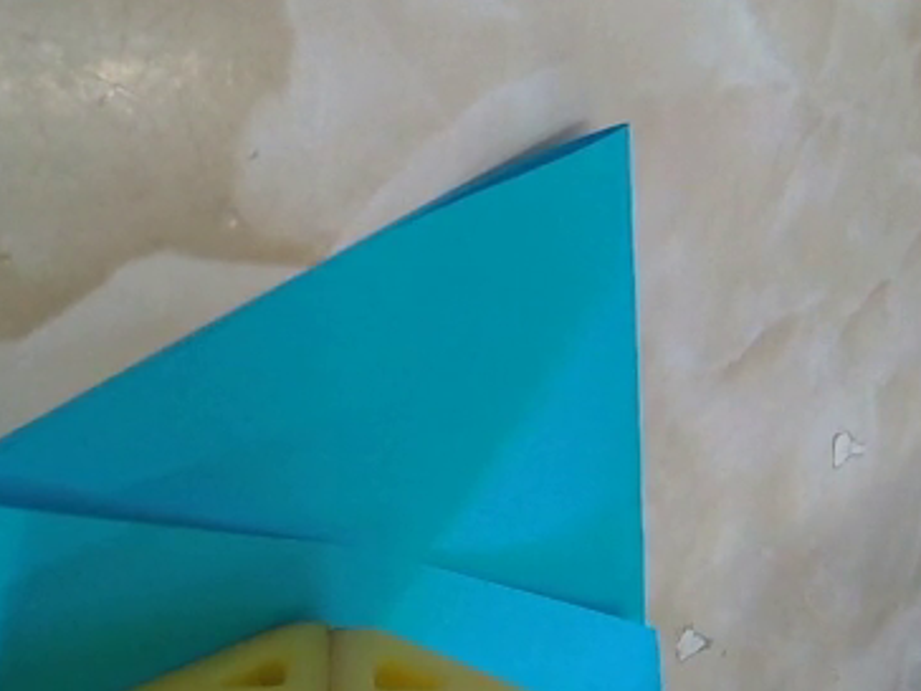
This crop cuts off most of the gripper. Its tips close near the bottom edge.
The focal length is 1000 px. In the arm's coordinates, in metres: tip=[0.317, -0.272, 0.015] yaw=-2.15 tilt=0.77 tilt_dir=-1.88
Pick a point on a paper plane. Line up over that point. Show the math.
Paper plane: at (363, 408)
Going straight down, the gripper lands at: (313, 668)
Gap right in the picture: about 0.004 m
Gap up in the picture: about 0.027 m
Picture right, in the arm's axes = (cos(yaw), sin(yaw)) = (cos(-2.15), sin(-2.15)) = (-0.547, -0.837)
Picture up, in the arm's axes = (-sin(yaw), cos(yaw)) = (0.837, -0.547)
Move = gap right * picture right + gap up * picture up = 0.004 * (-0.547, -0.837) + 0.027 * (0.837, -0.547) = (0.020, -0.018) m
Goal = tip + move = (0.317, -0.272) + (0.020, -0.018) = (0.337, -0.290) m
Length of the move = sqrt(0.020^2 + (-0.018)^2) = 0.027 m
Lined up to begin with (within 0.02 m)? 0.027 >= 0.02, so no
